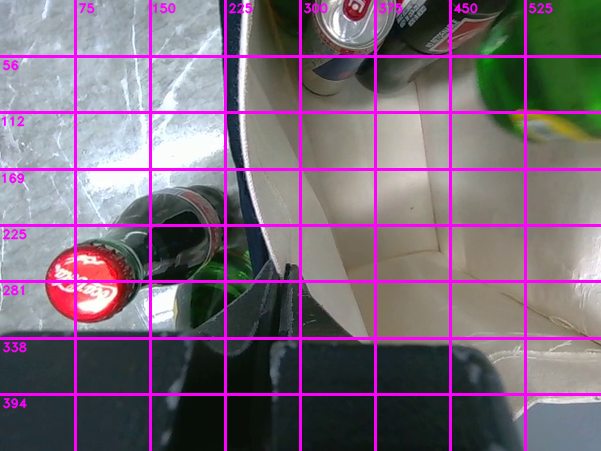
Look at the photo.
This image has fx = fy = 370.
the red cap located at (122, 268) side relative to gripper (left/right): left
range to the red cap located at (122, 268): 12.6 centimeters
